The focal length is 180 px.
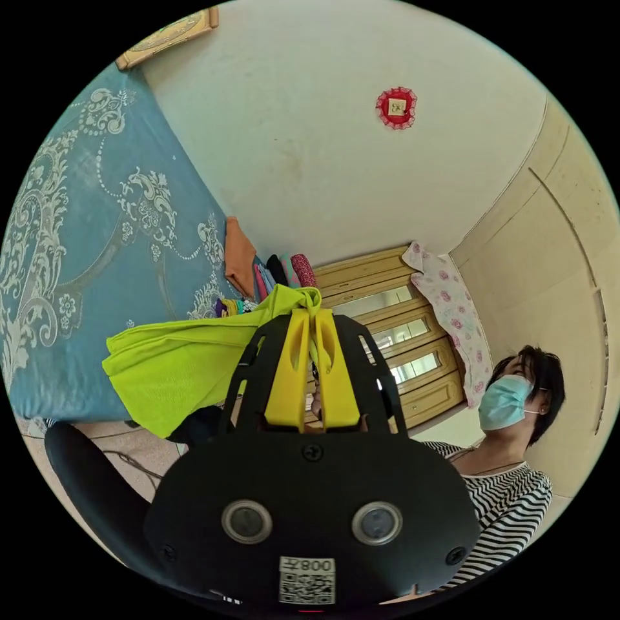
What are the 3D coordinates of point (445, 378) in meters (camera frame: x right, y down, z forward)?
(1.626, 0.757, 1.754)

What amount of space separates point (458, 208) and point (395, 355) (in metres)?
1.913

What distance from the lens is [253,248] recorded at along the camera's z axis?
4.317ft

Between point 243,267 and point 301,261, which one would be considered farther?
point 301,261

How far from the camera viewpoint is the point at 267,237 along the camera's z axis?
145.7cm

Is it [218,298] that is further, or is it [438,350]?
[438,350]

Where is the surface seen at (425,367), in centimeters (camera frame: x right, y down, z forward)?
(132.7, 60.3, 181.6)

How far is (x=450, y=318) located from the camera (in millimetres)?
1717

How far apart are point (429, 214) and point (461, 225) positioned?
85.6 centimetres

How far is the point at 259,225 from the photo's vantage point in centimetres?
129.7

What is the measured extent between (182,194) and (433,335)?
2.491 metres

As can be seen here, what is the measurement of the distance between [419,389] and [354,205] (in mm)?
2050

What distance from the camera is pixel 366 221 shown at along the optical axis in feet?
5.176

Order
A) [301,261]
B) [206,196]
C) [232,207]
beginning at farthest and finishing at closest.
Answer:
[301,261], [232,207], [206,196]

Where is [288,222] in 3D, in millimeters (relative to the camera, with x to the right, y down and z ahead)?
(-182, -758, 1366)

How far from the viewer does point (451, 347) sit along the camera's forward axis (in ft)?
5.866

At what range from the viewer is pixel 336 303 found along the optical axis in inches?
78.37

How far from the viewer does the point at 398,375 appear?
6.004ft

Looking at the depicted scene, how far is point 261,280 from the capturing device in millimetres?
1515

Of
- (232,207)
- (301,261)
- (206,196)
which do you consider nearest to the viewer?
(206,196)

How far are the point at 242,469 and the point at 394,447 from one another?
0.159ft

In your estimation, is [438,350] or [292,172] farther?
[438,350]

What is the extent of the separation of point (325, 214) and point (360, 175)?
442 millimetres
